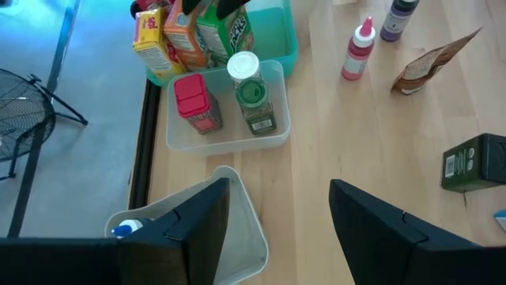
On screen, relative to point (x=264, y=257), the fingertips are higher.
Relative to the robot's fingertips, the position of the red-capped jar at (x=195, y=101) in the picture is higher.
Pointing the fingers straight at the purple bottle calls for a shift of 214 millimeters to the right and 88 millimeters up.
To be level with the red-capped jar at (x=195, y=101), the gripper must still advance 274 millimeters.
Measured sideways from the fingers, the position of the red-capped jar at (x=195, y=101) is 98 millimeters to the left.
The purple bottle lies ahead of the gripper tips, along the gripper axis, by 371 millimeters.
